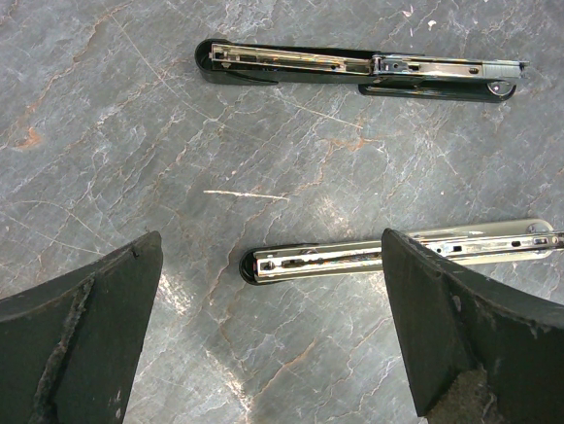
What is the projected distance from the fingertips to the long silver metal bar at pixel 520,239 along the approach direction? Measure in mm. Estimated 93mm.
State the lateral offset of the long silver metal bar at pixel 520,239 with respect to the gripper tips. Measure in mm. Maybe 211mm right.
